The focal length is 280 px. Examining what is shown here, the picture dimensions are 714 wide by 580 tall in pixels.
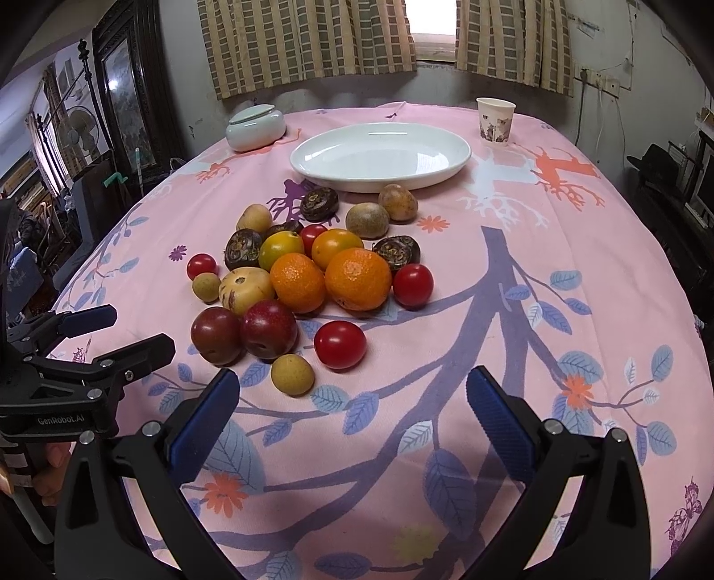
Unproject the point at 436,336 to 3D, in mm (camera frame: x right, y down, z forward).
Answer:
(57, 31, 180)

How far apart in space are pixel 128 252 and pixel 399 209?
391 mm

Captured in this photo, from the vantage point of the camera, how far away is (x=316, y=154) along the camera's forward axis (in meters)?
0.394

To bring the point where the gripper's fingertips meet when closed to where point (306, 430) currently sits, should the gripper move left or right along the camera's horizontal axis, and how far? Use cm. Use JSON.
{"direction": "left", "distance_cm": 2.9}

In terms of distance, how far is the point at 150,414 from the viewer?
15.1 centimetres

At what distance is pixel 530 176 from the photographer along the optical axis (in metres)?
0.304

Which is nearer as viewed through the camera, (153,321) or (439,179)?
(153,321)

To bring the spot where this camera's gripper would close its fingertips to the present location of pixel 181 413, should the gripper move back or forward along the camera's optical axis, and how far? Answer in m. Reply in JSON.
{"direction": "back", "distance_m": 0.061}

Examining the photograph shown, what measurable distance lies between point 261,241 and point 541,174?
0.386 metres

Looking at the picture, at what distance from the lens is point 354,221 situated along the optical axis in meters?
0.249

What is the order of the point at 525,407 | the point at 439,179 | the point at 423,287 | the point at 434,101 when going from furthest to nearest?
the point at 434,101 → the point at 439,179 → the point at 423,287 → the point at 525,407

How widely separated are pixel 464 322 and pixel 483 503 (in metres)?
0.123

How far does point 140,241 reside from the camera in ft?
1.062

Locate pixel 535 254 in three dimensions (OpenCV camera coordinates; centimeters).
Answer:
(17.2, -3.5, 21.6)

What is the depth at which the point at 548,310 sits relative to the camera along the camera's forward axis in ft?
0.575

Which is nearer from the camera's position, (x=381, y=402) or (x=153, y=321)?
(x=381, y=402)

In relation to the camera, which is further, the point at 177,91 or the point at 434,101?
the point at 177,91

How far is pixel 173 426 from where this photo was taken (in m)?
0.061

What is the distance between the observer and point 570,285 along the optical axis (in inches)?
7.31

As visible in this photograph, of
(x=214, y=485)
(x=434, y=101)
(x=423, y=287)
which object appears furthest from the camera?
(x=434, y=101)

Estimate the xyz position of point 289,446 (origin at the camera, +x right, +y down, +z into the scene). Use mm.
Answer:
(-37, 91, 140)

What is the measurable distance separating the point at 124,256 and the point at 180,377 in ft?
0.913

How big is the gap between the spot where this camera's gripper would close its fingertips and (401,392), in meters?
0.047

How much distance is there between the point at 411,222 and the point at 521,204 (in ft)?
0.463

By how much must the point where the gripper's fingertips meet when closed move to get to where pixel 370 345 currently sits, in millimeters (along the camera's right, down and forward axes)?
(11, 0, 54)

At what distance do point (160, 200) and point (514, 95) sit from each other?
1234mm

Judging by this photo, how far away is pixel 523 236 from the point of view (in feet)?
0.764
